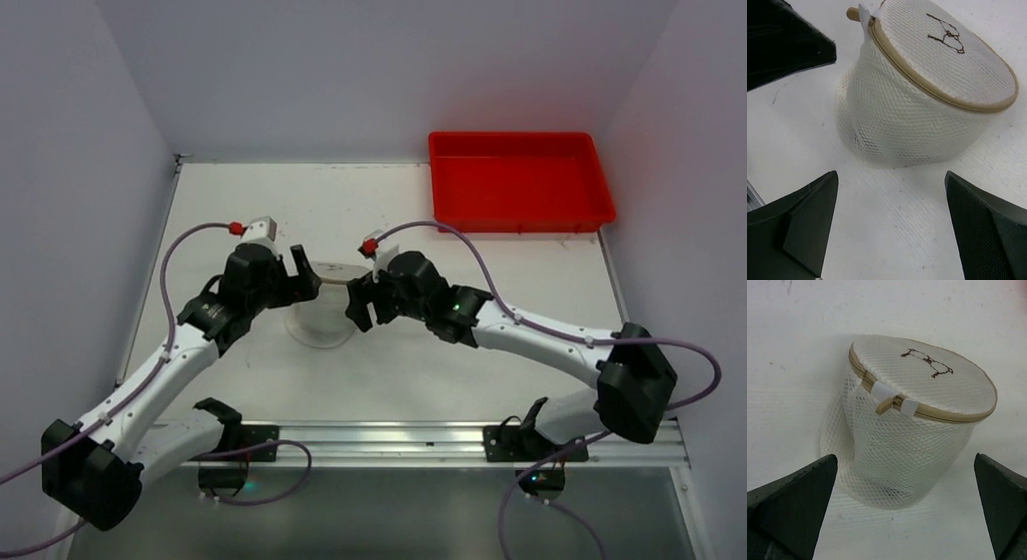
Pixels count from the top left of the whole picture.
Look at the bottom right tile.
I want to know the distance between the gripper fingertips and the small black line drawing at [929, 361]. Round it. Reply in plain English.
Answer:
That's about 0.12 meters.
